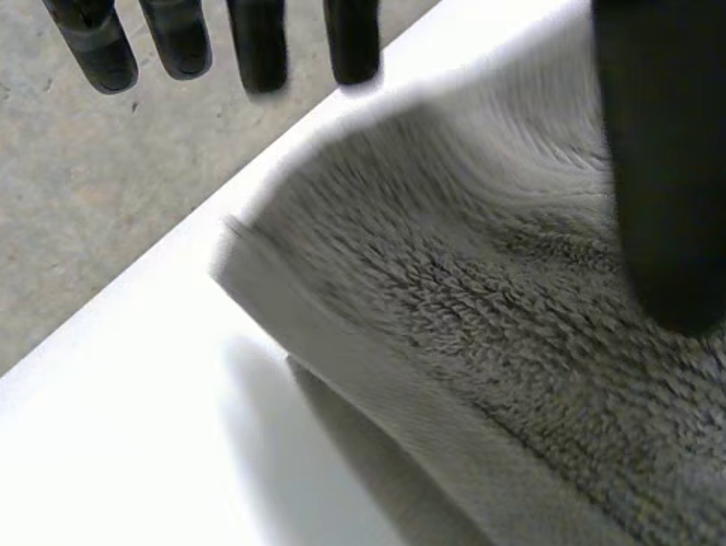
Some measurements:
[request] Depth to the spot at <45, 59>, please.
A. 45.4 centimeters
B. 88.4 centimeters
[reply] A
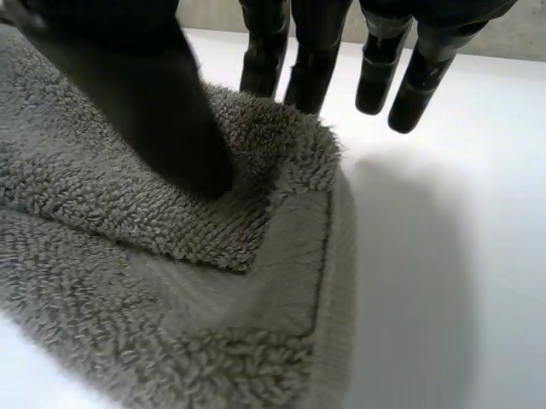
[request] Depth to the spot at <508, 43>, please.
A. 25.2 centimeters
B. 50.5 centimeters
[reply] B
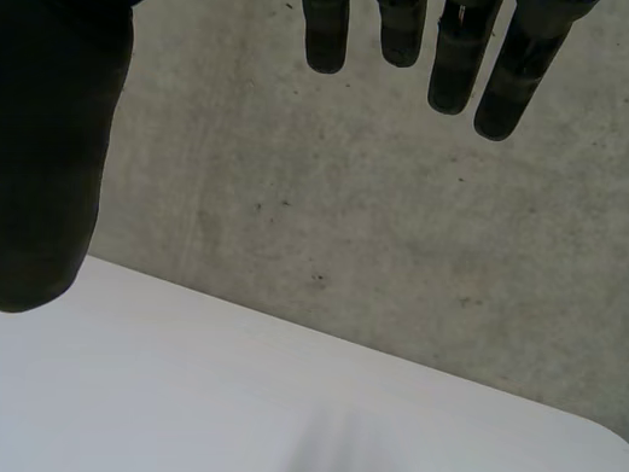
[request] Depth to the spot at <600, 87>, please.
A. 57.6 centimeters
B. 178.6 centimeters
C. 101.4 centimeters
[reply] A
